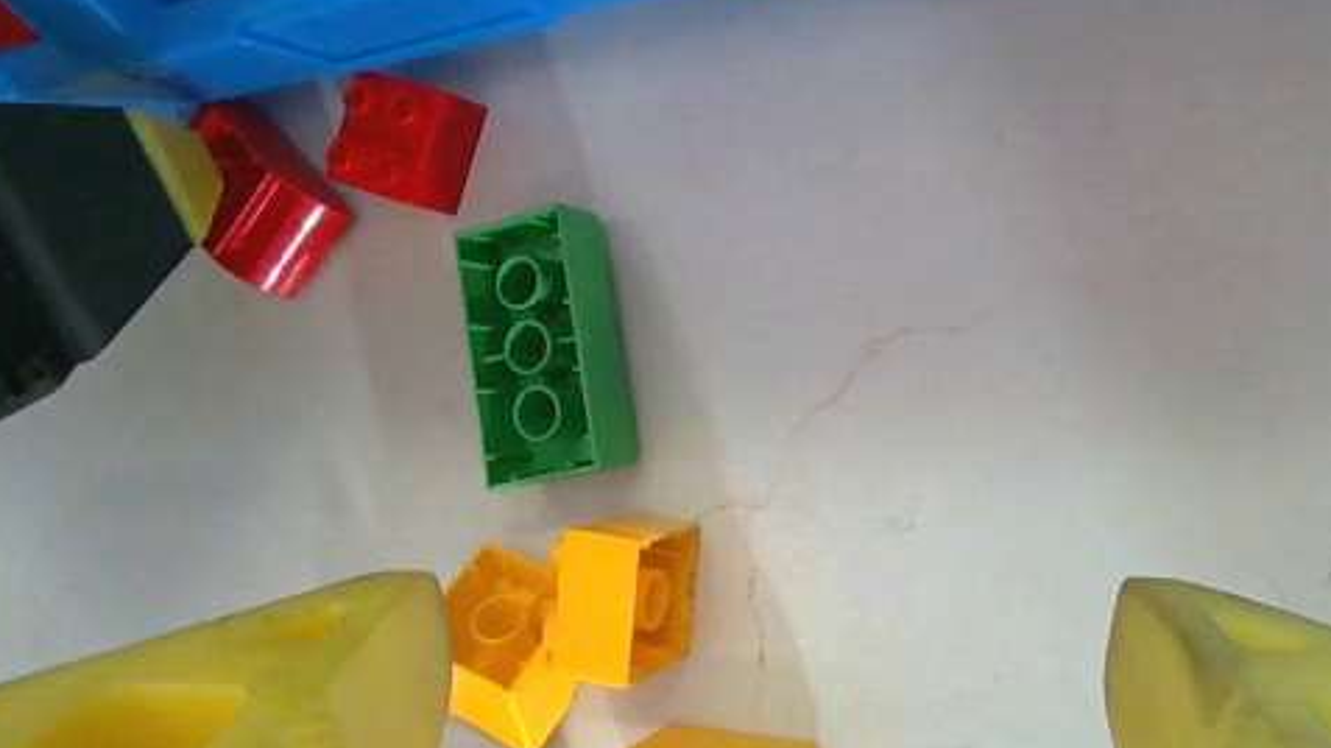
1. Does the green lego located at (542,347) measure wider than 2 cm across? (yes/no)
yes
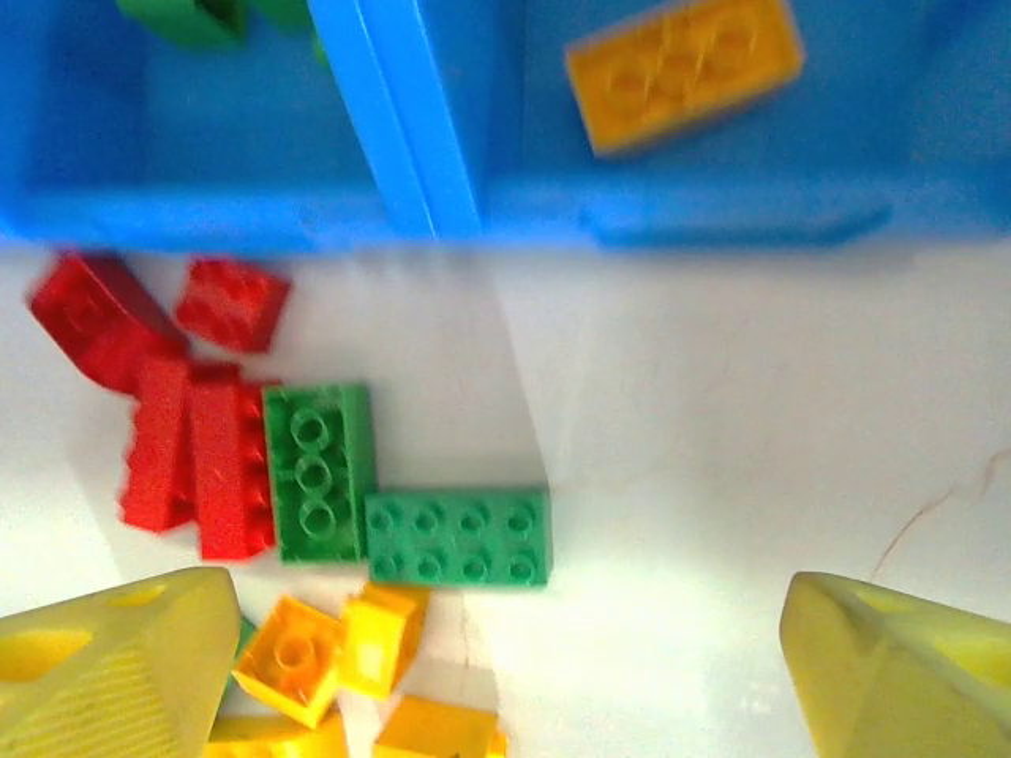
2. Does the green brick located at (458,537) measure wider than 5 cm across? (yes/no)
no
